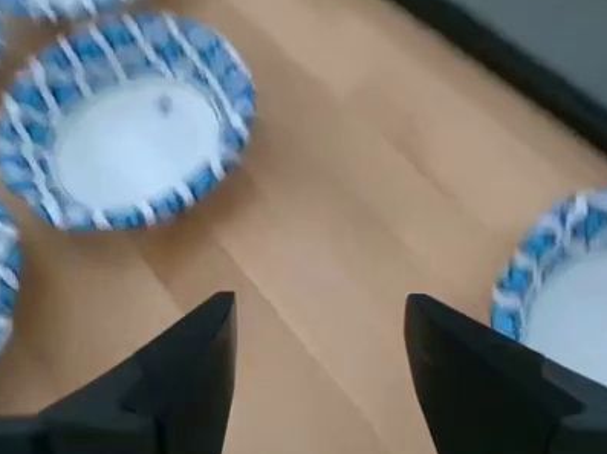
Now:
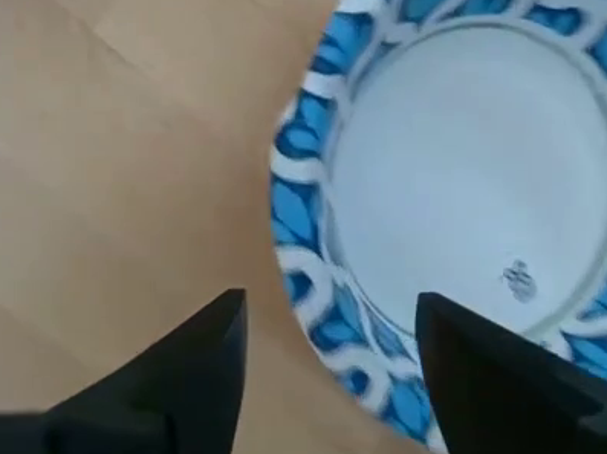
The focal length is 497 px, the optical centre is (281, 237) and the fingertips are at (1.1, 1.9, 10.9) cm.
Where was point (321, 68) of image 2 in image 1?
[526, 248]
